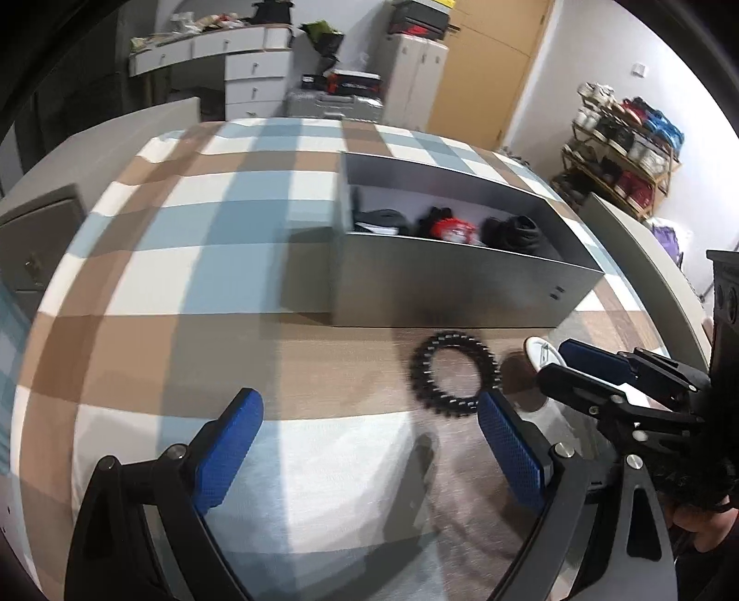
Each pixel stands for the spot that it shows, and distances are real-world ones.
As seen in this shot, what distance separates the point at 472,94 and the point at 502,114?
1.091ft

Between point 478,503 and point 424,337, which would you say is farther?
point 424,337

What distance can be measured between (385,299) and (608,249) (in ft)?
1.594

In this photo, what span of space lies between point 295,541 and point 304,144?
0.396 metres

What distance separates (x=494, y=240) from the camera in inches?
8.68

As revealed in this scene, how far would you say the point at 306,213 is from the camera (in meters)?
0.221

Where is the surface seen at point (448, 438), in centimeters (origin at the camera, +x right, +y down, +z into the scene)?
(4.0, 6.2, 13.1)

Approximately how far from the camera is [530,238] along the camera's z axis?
0.189 metres

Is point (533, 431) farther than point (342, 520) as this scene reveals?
No

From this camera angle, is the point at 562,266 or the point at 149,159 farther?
the point at 149,159

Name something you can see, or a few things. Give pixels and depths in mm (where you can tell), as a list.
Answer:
- hair tie (425,363)
- badge (538,348): 155 mm
- checked cloth (185,259): 167 mm
- grey box (462,287): 144 mm
- shoe rack (619,153)

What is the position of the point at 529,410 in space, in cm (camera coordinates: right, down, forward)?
(9.8, 5.8, 14.8)

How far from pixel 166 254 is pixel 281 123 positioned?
1.099ft

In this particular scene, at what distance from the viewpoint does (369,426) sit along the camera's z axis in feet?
0.422

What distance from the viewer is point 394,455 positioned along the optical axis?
12.2 centimetres

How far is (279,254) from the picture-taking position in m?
0.186

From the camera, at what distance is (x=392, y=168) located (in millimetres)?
178

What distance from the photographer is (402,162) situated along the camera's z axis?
17.5cm
